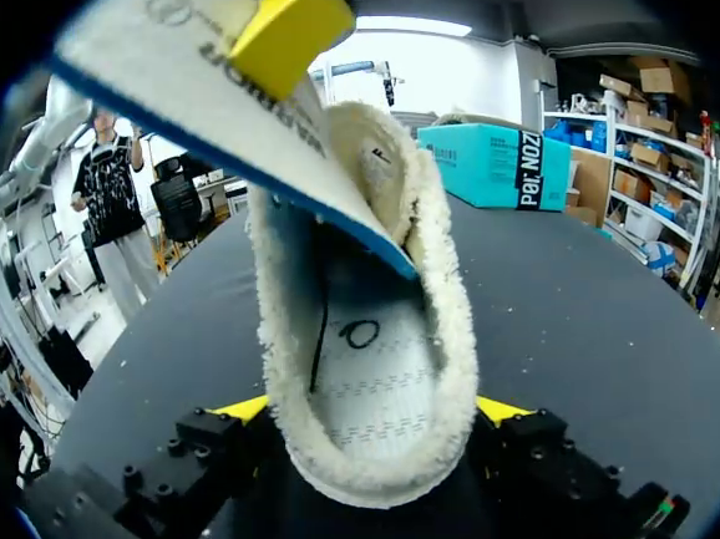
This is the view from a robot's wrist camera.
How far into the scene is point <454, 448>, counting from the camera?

About 59 millimetres

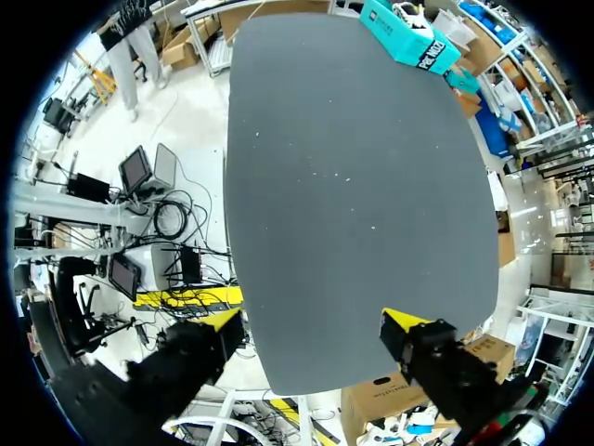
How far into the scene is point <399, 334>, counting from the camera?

About 77 millimetres

